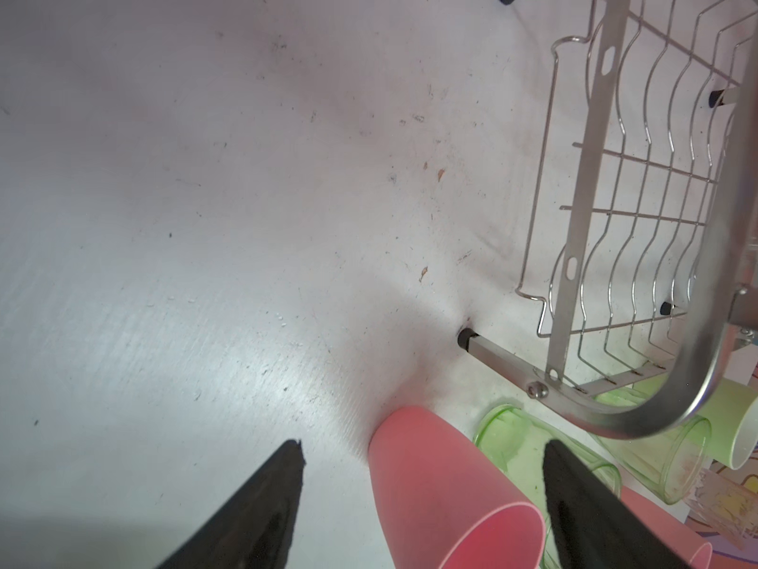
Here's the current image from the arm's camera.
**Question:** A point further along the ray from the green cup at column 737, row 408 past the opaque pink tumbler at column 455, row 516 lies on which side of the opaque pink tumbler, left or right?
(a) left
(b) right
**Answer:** a

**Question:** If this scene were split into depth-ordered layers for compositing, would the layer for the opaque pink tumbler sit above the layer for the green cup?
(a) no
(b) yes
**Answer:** b

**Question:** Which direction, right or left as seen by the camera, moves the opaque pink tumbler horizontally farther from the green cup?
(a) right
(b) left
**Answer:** b

